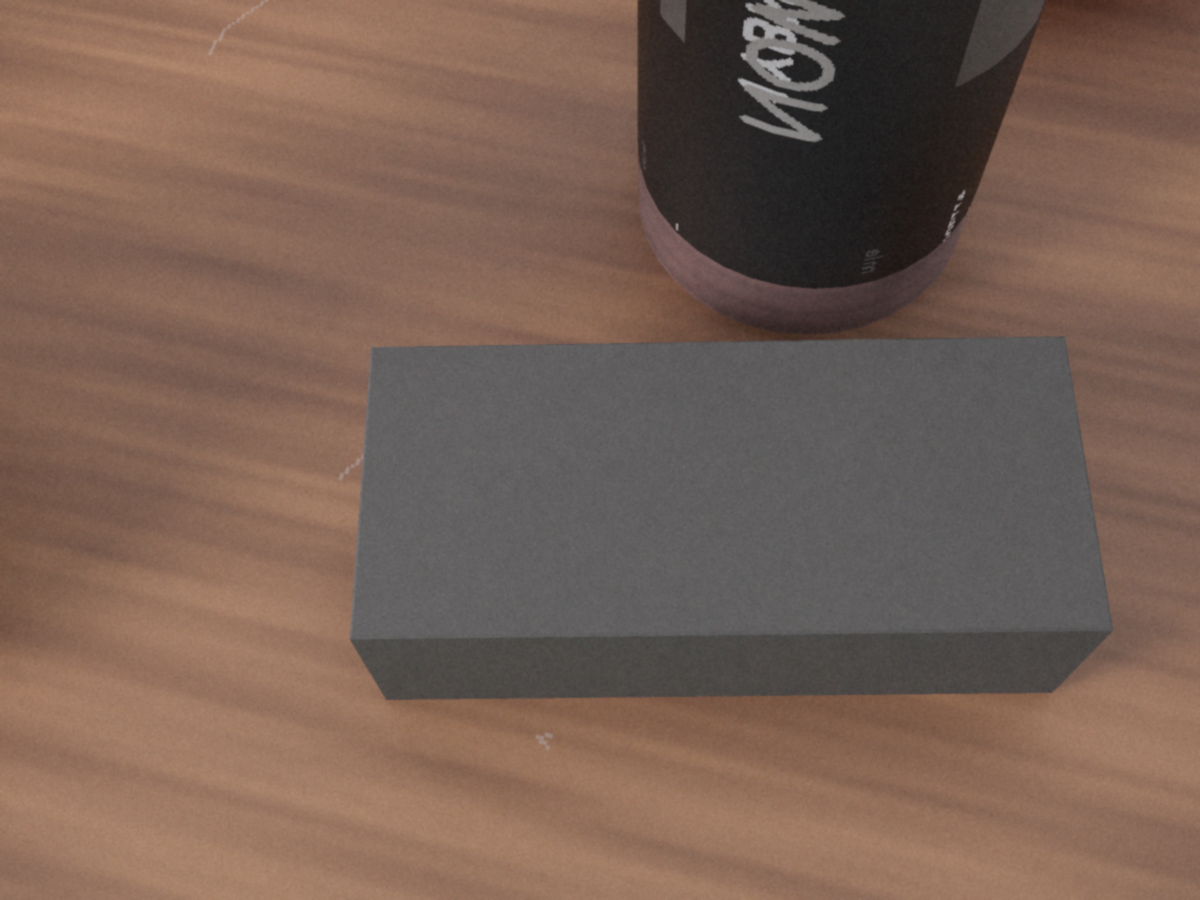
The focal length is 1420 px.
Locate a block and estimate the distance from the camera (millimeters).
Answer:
[725,520], 194 millimeters

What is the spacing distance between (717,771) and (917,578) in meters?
0.04

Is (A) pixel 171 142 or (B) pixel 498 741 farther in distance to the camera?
(A) pixel 171 142

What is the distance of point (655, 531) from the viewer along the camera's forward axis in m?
0.19

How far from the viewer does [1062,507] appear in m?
0.19

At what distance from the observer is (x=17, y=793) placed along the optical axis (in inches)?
8.32

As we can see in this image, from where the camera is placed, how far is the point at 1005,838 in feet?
0.67

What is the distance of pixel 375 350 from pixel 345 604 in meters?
0.04

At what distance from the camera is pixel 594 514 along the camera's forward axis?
19.4 cm

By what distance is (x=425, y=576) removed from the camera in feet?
0.63

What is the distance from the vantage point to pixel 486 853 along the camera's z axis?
0.676 ft

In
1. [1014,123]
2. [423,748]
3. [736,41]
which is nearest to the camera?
[736,41]

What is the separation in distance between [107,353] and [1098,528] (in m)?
0.17

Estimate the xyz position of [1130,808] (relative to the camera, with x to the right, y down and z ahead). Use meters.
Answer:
(0.077, 0.052, 0.207)

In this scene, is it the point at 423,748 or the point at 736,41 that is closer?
the point at 736,41

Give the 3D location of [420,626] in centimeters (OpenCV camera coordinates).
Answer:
(-2.4, 2.3, 18.8)

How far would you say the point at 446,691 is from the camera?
0.694 ft

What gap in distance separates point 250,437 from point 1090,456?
138 millimetres
